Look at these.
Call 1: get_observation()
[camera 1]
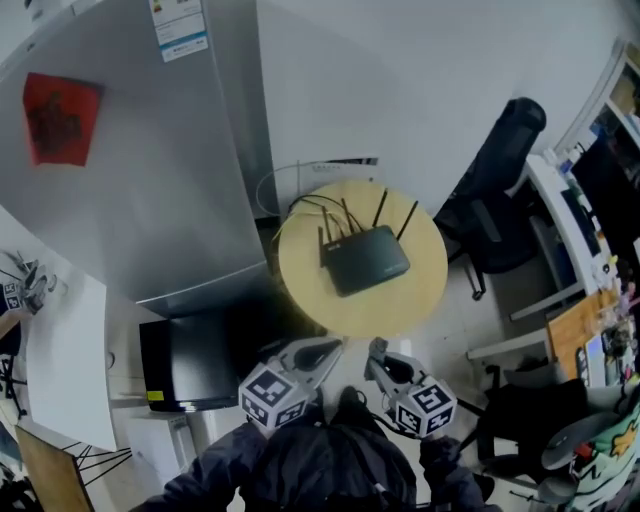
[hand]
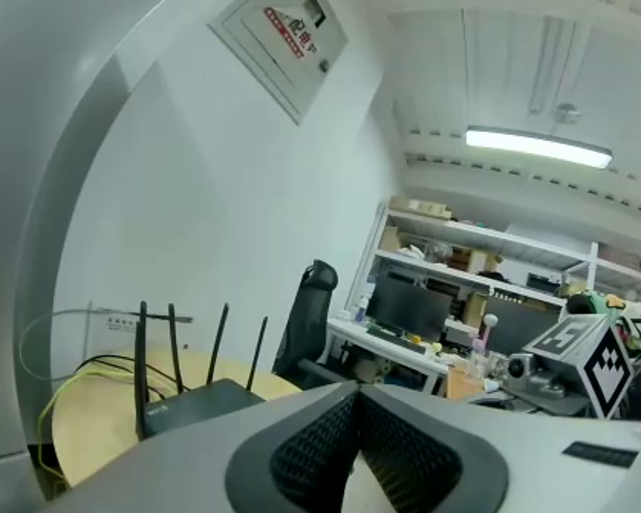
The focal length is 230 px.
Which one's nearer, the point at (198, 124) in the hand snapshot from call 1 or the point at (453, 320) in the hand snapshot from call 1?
The point at (198, 124) in the hand snapshot from call 1.
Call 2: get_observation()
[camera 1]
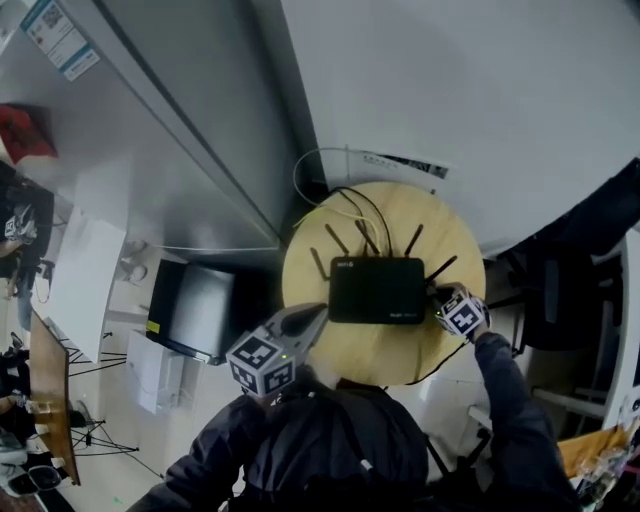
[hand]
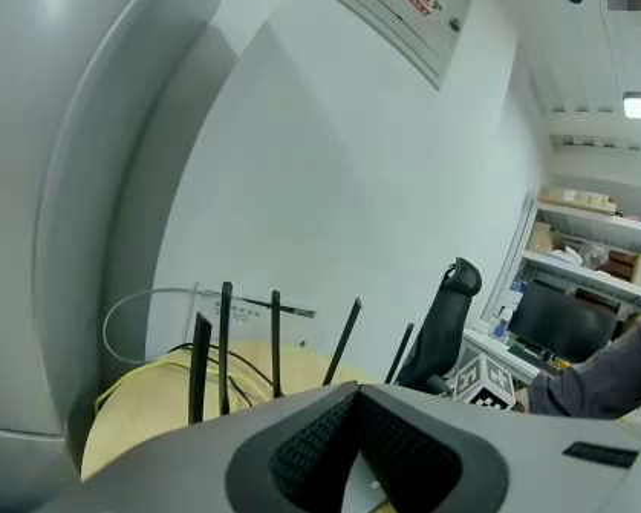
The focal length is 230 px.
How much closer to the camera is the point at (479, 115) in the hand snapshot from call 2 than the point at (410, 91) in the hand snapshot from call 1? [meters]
1.144 metres.
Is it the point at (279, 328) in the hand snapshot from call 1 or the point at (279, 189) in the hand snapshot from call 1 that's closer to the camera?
The point at (279, 189) in the hand snapshot from call 1.
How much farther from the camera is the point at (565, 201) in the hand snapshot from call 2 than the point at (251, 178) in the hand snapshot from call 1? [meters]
0.340 metres.
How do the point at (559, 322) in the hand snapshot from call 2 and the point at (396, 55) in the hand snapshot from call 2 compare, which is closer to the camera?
The point at (396, 55) in the hand snapshot from call 2.
